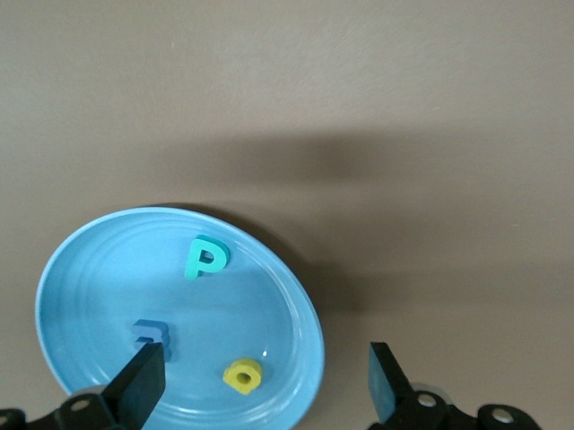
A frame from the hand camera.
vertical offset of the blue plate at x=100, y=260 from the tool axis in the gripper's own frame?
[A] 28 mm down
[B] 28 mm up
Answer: [B]
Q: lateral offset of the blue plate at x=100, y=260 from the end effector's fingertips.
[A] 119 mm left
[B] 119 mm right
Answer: [A]
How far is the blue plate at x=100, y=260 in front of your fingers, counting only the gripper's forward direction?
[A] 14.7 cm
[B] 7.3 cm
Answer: [B]
